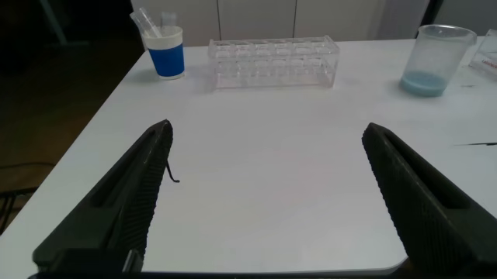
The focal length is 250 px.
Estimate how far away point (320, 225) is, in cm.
26.5
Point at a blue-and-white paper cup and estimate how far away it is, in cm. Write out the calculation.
Position in the image: (165, 46)
Opposite edges: (161, 30), (180, 77)
Apparent size = √((180 − 161)² + (77 − 30)²) = 51 px
Real size ≈ 10.2 cm
Distance = focal length × real size ÷ apparent size = 250 × 10.2 ÷ 51 = 50.0 cm
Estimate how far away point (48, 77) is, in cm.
232.3
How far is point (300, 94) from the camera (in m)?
0.465
